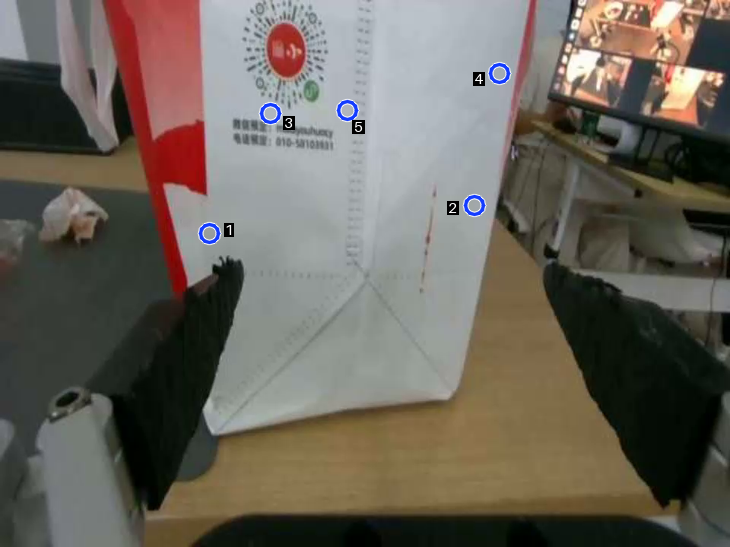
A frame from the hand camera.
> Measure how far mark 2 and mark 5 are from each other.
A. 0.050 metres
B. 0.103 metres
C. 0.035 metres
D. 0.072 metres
B. 0.103 metres
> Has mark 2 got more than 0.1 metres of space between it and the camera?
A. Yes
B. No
A. Yes
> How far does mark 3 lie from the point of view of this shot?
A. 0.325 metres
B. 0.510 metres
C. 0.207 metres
C. 0.207 metres
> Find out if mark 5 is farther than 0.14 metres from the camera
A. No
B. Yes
B. Yes
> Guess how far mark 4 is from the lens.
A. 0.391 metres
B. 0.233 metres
B. 0.233 metres
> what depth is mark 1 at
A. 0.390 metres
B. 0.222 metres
B. 0.222 metres
